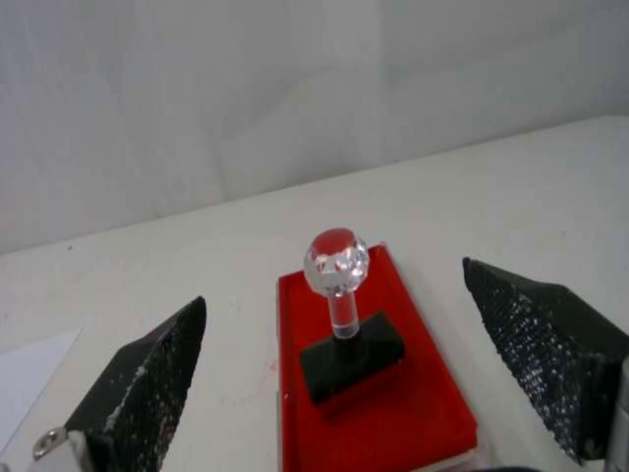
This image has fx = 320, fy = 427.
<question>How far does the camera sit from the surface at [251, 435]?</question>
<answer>17.5 cm</answer>
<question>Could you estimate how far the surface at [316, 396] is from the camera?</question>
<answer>15.2 cm</answer>
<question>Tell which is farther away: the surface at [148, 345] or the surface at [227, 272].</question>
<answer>the surface at [227, 272]</answer>
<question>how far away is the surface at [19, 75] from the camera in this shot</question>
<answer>38.8 cm</answer>
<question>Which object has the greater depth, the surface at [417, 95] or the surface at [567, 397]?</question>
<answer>the surface at [417, 95]</answer>
